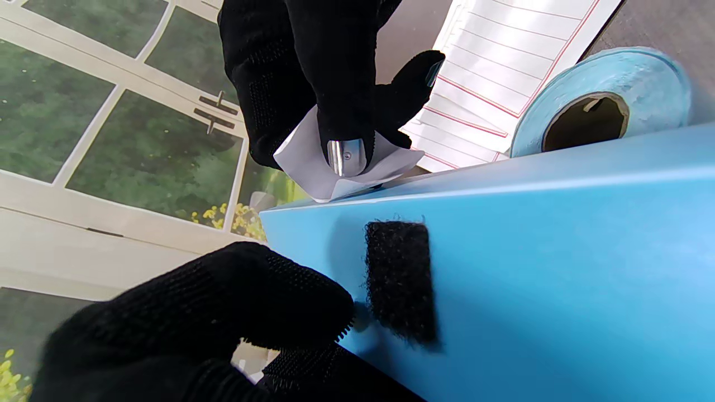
**Need depth of the spot at pixel 618,105 from the camera. (in millimetres) Digits only.**
145

**Need depth of the white label located at 304,162 from the camera. (in millimetres) Digits only.**
125

**Need depth of the spot at pixel 519,360 from the camera. (in millimetres) Digits only.**
61

**Need depth of the spot at pixel 123,42 from the camera. (in millimetres) Digits only.**
537

**Need depth of the spot at pixel 468,49 from the camera. (in millimetres) Digits only.**
306

**Need depth of the spot at pixel 504,67 from the camera. (in millimetres) Digits only.**
275

